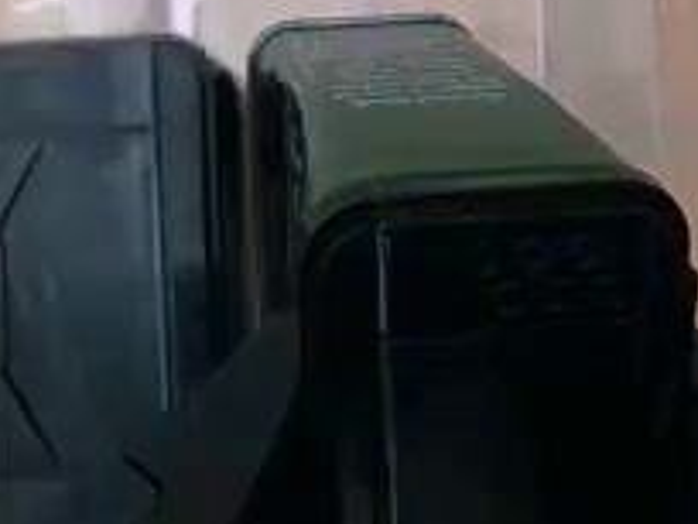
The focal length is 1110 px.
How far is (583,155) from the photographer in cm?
8.7

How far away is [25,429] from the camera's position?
0.397ft

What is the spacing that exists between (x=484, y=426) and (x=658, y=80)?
0.445 ft

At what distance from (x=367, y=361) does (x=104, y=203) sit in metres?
0.049

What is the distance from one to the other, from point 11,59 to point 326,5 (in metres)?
0.094

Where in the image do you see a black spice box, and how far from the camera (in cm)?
(494, 385), 8.3 cm

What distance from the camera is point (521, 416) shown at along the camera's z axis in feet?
0.277

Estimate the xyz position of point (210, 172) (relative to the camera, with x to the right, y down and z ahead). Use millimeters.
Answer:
(-15, -10, 121)

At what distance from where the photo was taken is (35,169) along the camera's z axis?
120mm

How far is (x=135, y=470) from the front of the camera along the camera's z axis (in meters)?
0.077

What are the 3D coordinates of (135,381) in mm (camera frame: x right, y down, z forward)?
(-23, 13, 121)

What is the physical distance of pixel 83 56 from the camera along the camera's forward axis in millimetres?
120

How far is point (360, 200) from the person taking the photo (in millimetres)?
80

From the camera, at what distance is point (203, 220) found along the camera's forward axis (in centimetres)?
12.0
